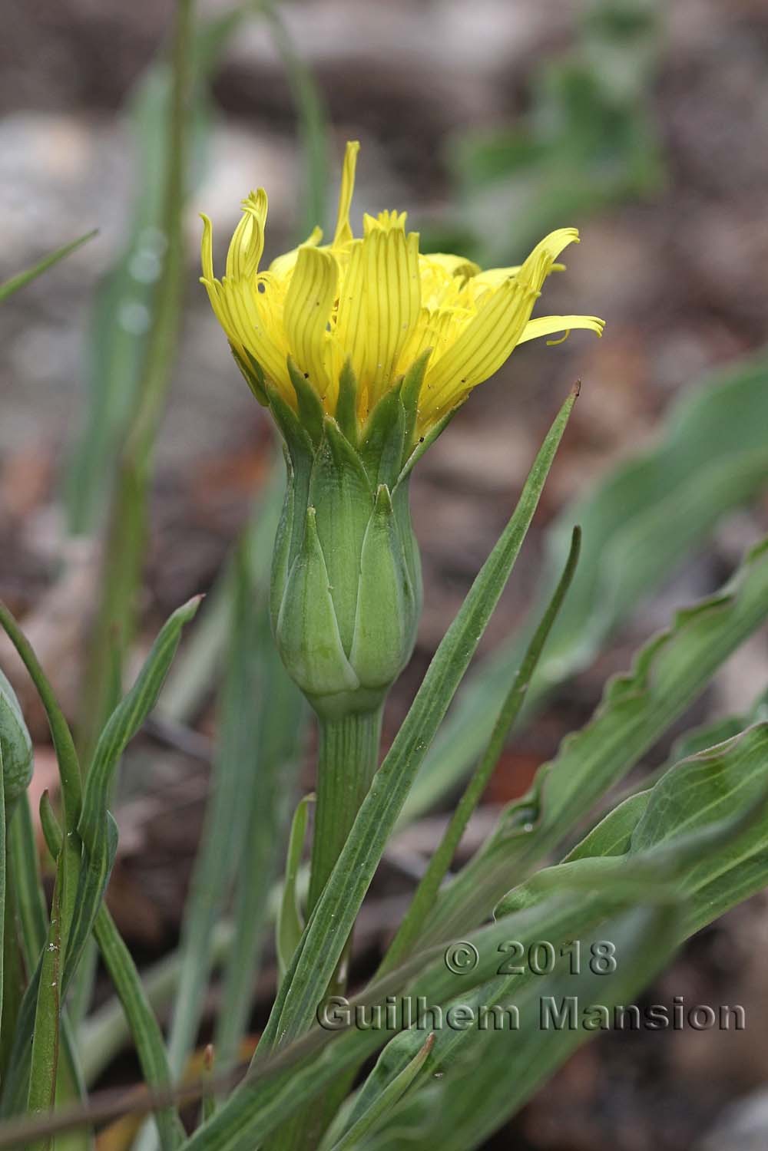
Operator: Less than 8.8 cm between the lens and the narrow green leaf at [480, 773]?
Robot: Nope.
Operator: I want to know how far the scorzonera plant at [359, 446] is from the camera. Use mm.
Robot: 109 mm.
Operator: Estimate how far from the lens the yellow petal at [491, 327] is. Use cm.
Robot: 10.7 cm.
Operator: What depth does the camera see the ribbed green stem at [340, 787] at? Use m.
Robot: 0.116 m.
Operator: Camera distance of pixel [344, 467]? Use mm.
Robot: 109 mm.
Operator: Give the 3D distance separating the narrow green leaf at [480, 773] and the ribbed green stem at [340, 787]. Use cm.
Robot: 1.2 cm.
